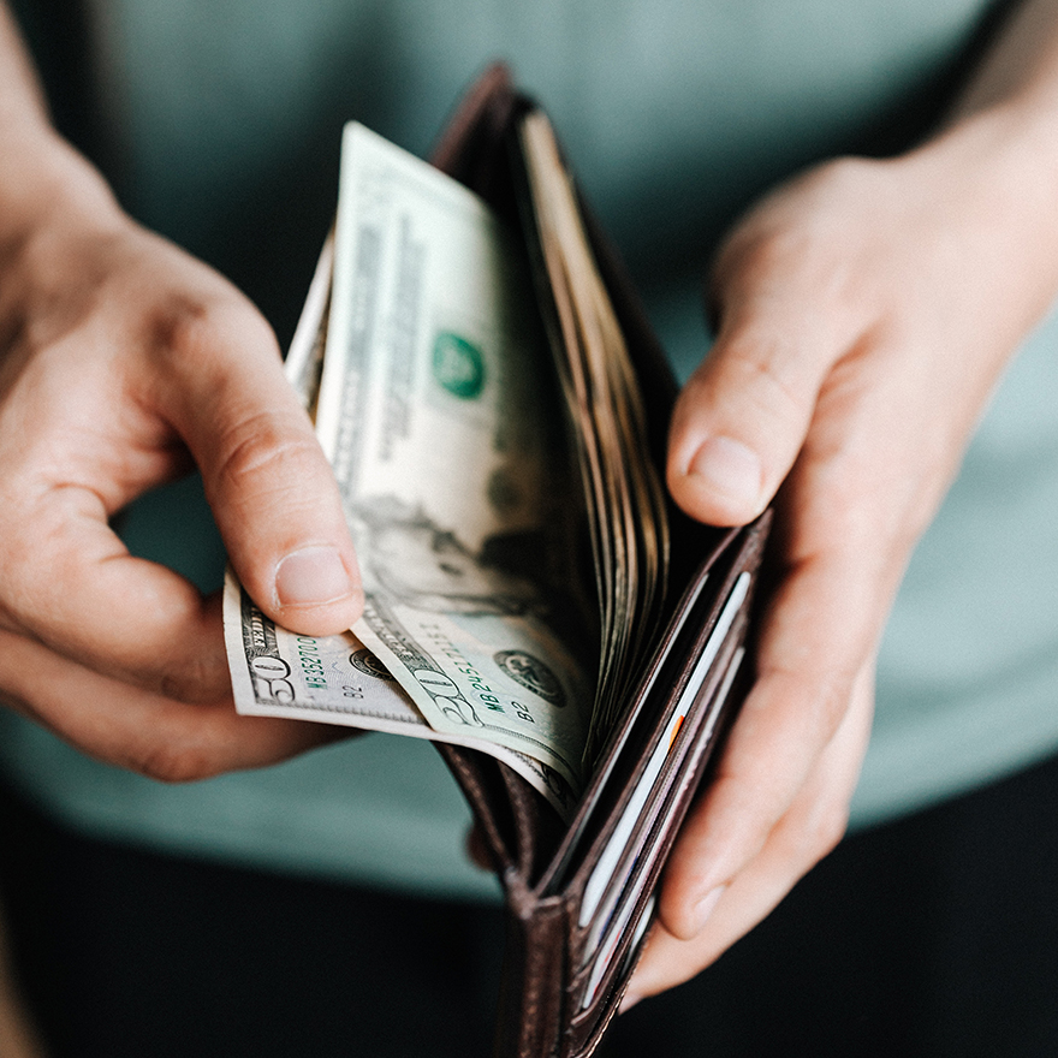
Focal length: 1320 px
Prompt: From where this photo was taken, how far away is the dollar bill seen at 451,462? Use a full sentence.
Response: Measured from the camera, the dollar bill seen at 451,462 is 26.4 centimeters away.

